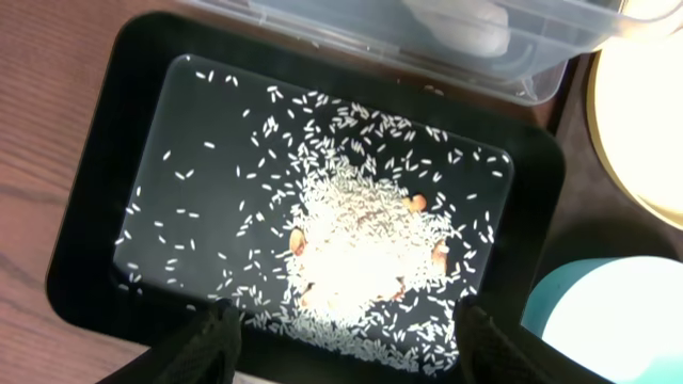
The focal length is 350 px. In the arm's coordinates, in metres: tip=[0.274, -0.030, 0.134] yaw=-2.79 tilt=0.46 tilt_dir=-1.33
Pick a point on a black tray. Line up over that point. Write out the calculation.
Black tray: at (107, 139)
Going straight down, the gripper lands at: (331, 243)
Gap right in the image ≈ -0.135 m
Gap up in the image ≈ 0.065 m
Image right, in the arm's axes = (cos(yaw), sin(yaw)) = (cos(-2.79), sin(-2.79)) = (-0.939, -0.344)
Image up, in the arm's axes = (-sin(yaw), cos(yaw)) = (0.344, -0.939)
Move = gap right × image right + gap up × image up = -0.135 × (-0.939, -0.344) + 0.065 × (0.344, -0.939) = (0.149, -0.015) m
Target = tip + move = (0.274, -0.030) + (0.149, -0.015) = (0.423, -0.045) m
Length of the move = √(0.149² + (-0.015)²) = 0.150 m
Already lined up (within 0.02 m)? 0.150 ≥ 0.02, so no
